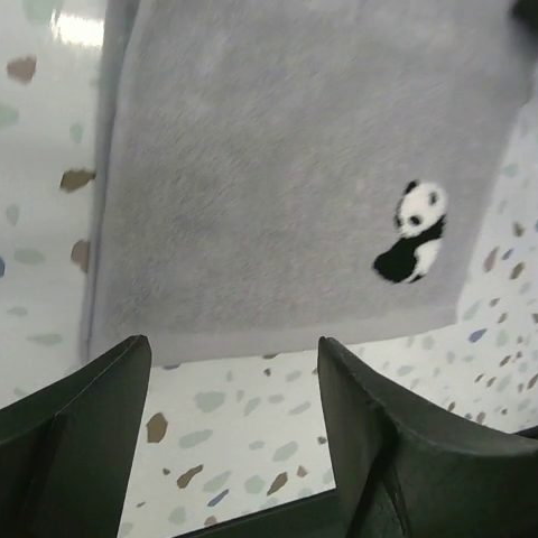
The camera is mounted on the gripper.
Operator: With respect to the gripper, is the grey towel at [307, 146] located on the left or on the right?
[A] right
[B] left
Robot: A
Operator: How far to go forward till I'm level with the grey towel at [307, 146]?
[A] 19.0 cm
[B] 12.1 cm
Robot: B
